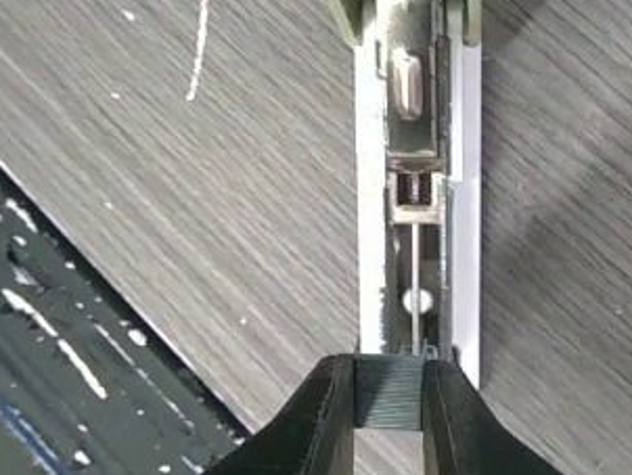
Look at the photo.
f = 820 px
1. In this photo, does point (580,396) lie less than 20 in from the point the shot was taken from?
yes
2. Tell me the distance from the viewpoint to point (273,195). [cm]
The depth is 23.1 cm.
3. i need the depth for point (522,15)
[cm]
Roughly 19.4 cm.
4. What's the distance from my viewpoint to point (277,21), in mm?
It's roughly 224 mm from the lens.
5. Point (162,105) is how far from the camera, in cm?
Roughly 24.4 cm.
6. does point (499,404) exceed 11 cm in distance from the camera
yes
